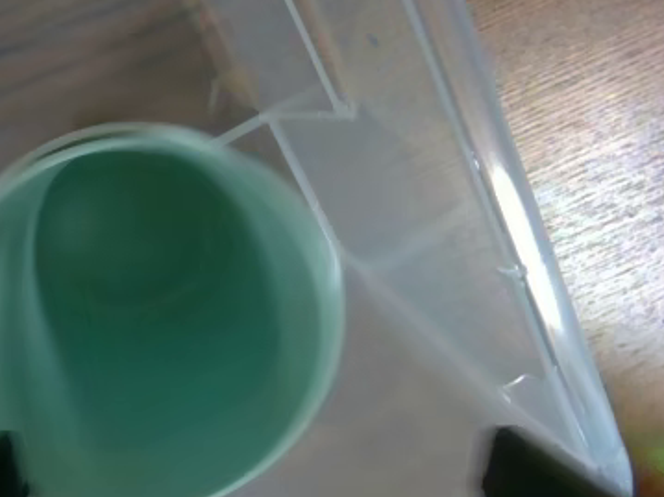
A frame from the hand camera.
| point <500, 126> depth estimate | 9 inches |
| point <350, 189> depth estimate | 9 inches |
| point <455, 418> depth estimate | 11 inches |
